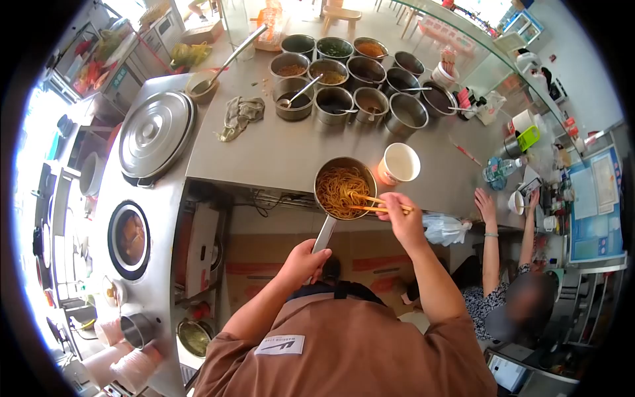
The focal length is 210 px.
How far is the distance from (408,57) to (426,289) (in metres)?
0.91

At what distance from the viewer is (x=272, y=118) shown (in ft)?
2.27

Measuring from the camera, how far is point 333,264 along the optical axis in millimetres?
1242

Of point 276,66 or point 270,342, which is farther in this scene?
point 276,66

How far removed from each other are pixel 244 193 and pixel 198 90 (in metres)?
0.64

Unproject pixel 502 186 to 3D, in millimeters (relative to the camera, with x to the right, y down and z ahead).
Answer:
(846, -80, 689)

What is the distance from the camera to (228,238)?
1.29 meters

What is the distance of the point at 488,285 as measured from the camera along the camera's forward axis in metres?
0.60

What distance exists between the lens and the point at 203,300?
111.2cm

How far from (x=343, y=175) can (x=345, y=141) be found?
290mm

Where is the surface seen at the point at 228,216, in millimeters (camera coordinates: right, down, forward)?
(-644, 84, 1272)

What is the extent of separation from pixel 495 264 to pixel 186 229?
4.577 ft

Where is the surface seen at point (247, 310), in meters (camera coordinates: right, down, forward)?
(-0.155, 0.217, 0.354)

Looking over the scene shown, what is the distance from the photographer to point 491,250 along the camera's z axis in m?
0.62

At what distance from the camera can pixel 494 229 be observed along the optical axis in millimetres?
633

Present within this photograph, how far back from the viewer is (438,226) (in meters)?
0.80

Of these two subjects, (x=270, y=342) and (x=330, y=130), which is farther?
(x=330, y=130)

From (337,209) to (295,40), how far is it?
70.4 cm

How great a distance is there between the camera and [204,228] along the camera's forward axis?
868mm

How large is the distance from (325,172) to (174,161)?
575mm
